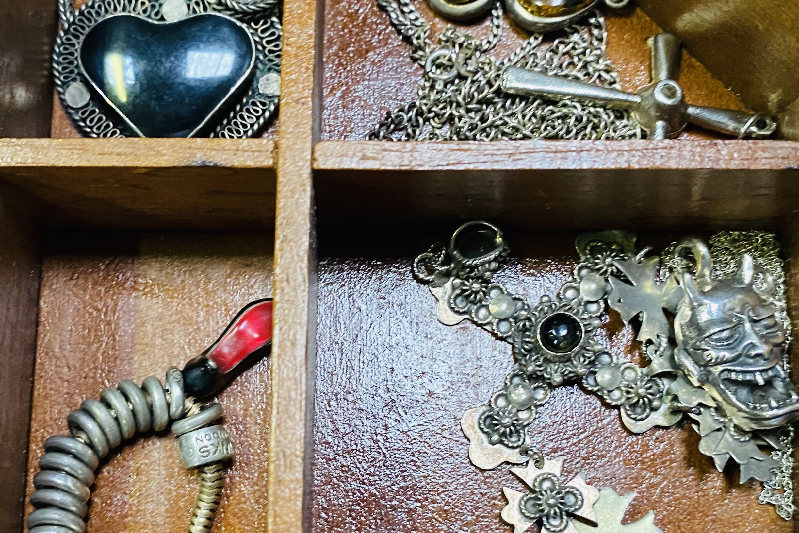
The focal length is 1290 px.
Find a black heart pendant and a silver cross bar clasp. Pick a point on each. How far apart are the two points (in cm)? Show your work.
Black heart pendant: at (168, 71), depth ≈ 23.4 cm
Silver cross bar clasp: at (646, 102), depth ≈ 23.0 cm
Difference in the image plane ≈ 8.6 cm
Depth difference = 23.4 - 23.0 = 0.4 cm
Distance = √(difference in the image plane² + depth difference²) = √(8.6² + 0.4²) = 8.6 cm
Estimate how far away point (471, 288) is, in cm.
24.1
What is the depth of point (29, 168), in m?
0.215
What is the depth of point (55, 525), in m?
0.229
